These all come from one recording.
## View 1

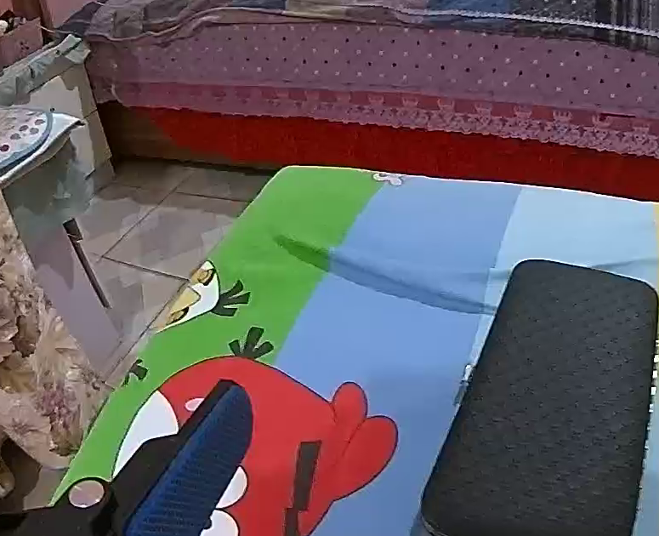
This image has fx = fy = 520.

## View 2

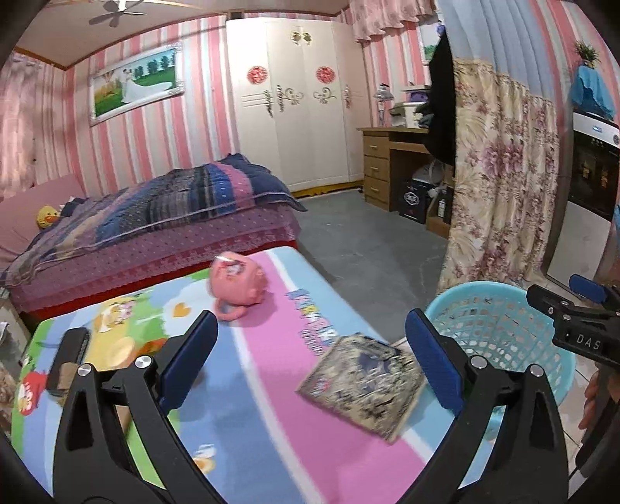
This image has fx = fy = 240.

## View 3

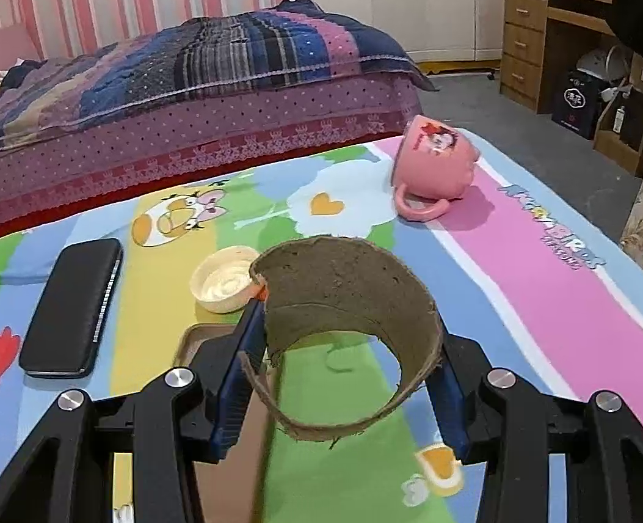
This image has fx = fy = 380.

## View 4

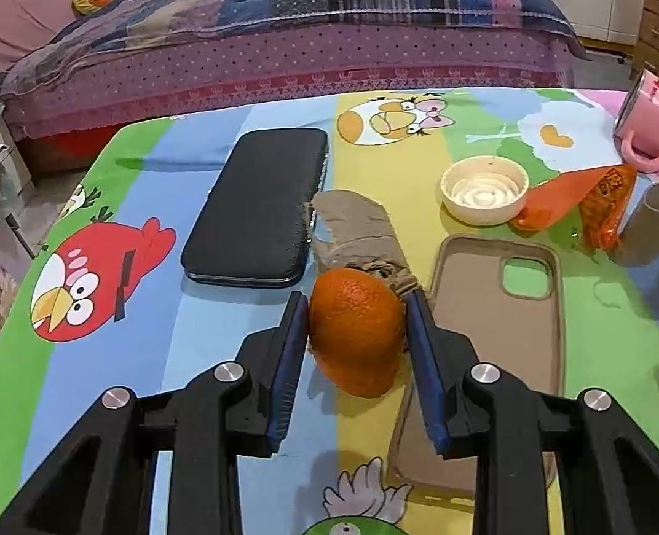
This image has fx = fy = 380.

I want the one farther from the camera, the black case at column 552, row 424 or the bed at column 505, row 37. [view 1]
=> bed
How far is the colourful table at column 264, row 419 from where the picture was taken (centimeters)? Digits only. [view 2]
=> 19.5
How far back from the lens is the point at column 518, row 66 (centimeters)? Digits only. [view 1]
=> 86.3
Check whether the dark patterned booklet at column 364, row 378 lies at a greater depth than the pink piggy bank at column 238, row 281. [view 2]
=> no
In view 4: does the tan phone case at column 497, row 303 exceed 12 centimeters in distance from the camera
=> yes
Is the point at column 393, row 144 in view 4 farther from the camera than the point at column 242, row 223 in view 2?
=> no
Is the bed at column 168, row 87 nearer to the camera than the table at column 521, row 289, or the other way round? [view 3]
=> table
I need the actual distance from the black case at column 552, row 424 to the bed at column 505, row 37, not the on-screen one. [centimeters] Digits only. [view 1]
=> 83.7
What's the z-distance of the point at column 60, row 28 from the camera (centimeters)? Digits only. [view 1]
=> 134.7
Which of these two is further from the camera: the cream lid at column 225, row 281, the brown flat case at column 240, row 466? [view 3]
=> cream lid
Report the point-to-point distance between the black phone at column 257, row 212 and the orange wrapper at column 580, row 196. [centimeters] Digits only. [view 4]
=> 20.9
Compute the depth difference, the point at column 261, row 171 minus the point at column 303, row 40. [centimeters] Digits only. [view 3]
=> -53.6
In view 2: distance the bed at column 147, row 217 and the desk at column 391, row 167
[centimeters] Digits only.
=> 178.1
